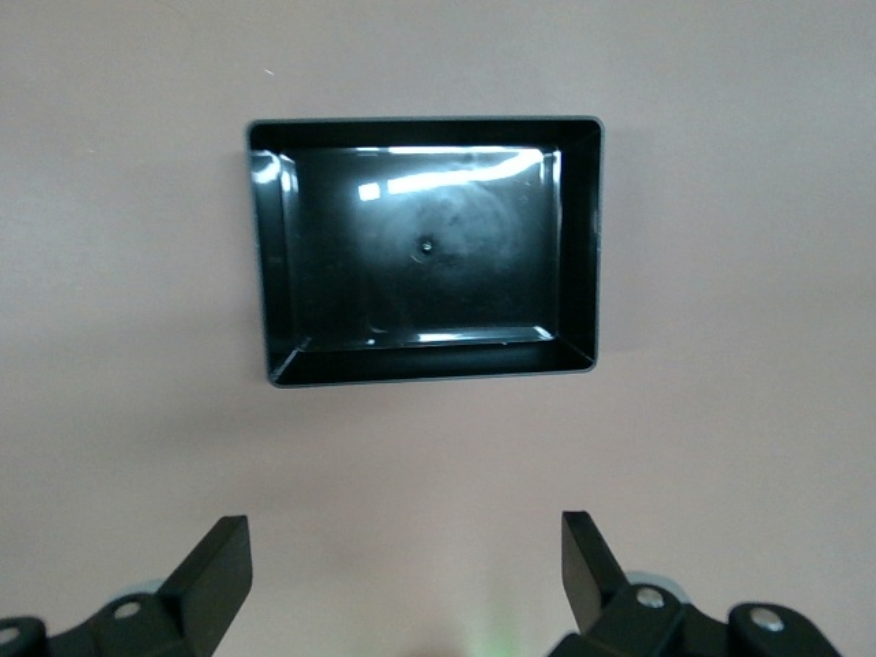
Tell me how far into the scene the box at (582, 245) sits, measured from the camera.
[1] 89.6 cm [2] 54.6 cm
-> 2
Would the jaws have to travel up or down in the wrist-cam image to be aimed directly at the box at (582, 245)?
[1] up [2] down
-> 1
